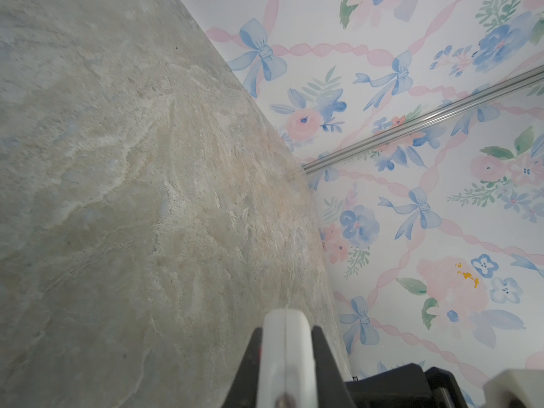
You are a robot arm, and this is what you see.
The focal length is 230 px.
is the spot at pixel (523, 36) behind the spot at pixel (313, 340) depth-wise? yes
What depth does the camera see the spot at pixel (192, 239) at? Around 251 mm.
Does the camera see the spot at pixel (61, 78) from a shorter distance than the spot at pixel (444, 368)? yes
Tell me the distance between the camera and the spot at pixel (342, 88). Approximately 655 mm.
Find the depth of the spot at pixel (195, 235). 259 mm.
